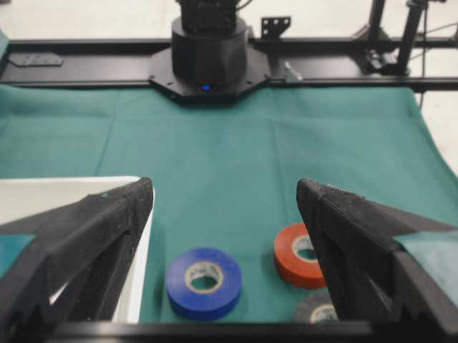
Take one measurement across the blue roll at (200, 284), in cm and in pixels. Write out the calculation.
Actual size ≈ 7.4 cm
Edge pixels: (166, 284), (241, 284)
Apparent size = 241 - 166 = 75 px
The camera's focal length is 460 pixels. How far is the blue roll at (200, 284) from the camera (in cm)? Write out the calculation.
Distance = focal length * actual size / apparent size = 460 * 7.4 / 75 = 45.4 cm
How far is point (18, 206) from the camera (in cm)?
54.0
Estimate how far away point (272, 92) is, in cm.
78.3
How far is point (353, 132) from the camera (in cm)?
69.1
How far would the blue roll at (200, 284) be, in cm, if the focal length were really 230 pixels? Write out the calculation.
Distance = focal length * actual size / apparent size = 230 * 7.4 / 75 = 22.7 cm
